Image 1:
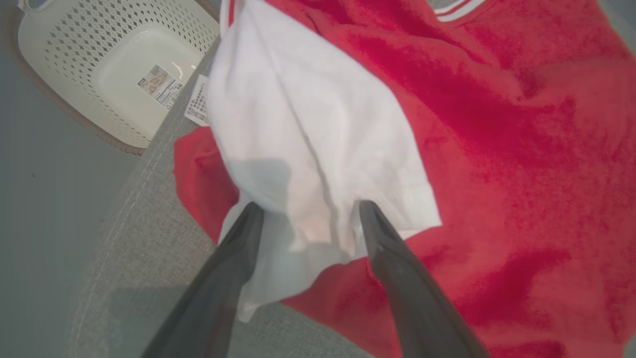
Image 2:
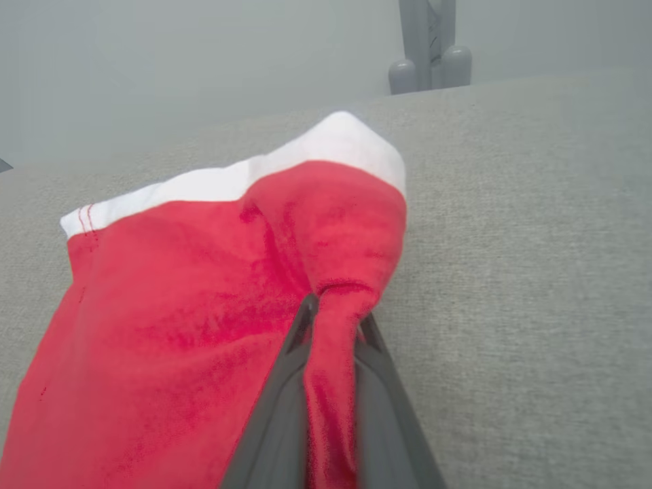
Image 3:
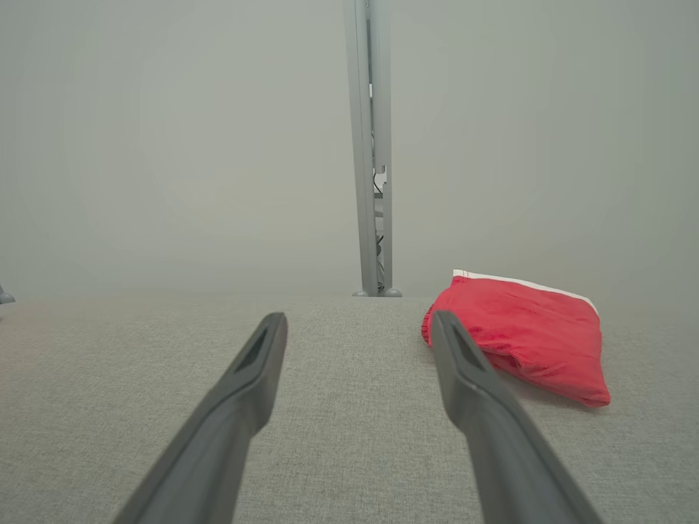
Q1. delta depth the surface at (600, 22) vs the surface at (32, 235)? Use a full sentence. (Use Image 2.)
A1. The extra depth of the surface at (600, 22) over the surface at (32, 235) is 5.7 inches.

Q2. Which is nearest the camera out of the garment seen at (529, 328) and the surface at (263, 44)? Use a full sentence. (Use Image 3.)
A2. Comparing the garment seen at (529, 328) with the surface at (263, 44), the nearer to the camera is the garment seen at (529, 328).

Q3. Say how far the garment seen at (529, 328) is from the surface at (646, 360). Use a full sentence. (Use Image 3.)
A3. The straight-line distance between the garment seen at (529, 328) and the surface at (646, 360) is 5.4 inches.

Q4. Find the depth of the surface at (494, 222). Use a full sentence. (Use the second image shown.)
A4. From where the picture was taken, the surface at (494, 222) is about 6.1 inches away.

